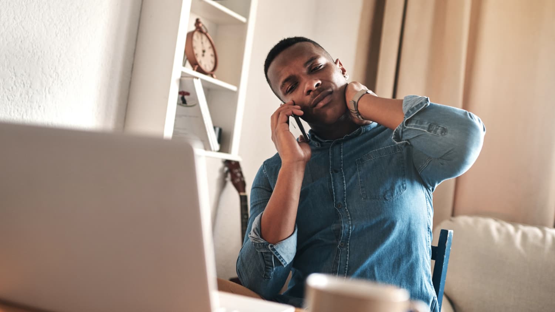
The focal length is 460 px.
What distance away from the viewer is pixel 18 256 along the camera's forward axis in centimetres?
54

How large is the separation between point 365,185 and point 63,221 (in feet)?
2.62

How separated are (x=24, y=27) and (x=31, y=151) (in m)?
0.92

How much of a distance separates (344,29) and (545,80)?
3.64 ft

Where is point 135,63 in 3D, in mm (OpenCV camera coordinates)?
(-511, -332, 1636)

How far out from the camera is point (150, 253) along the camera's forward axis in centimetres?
46

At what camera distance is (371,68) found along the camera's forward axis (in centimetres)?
252

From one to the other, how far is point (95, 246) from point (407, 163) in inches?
34.3

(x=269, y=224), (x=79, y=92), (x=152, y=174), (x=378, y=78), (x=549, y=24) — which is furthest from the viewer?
(x=378, y=78)

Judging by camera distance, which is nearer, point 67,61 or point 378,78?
point 67,61

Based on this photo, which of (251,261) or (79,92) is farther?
(79,92)

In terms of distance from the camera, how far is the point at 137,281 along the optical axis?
479 mm

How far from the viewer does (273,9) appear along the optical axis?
8.07 feet

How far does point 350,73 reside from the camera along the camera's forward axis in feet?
8.47

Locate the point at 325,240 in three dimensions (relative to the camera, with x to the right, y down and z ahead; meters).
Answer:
(0.12, 0.21, 1.13)

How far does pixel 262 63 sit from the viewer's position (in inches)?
96.0

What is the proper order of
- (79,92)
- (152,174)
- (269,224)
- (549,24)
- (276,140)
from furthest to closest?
(549,24), (79,92), (276,140), (269,224), (152,174)

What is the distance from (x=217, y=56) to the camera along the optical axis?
6.26 ft

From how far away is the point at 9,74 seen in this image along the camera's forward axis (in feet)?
3.99

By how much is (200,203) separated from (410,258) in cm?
79

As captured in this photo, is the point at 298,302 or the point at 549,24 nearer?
the point at 298,302

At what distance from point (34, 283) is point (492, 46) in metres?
2.21

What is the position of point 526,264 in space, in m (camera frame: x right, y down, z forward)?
(0.97, 0.42, 1.77)
